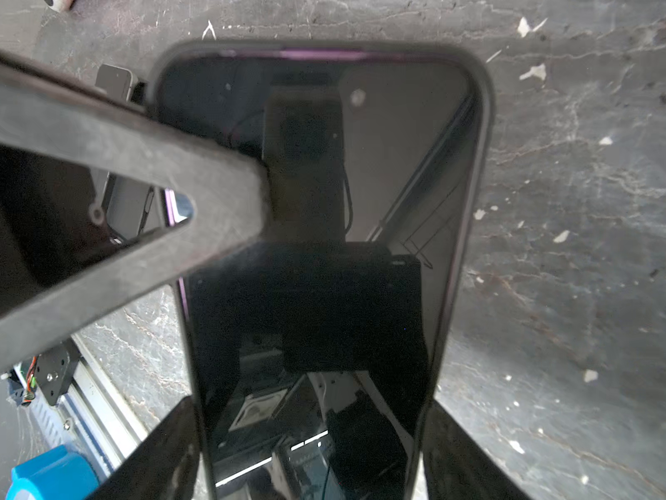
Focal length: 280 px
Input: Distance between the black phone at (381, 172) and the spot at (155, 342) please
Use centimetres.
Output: Approximately 27.0 cm
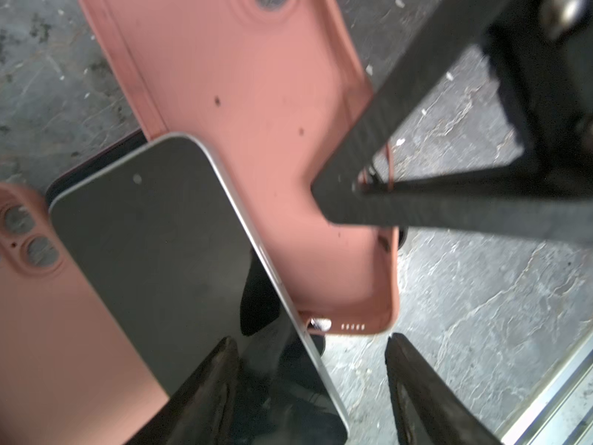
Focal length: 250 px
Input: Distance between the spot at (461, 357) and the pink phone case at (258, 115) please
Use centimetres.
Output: Approximately 18.6 cm
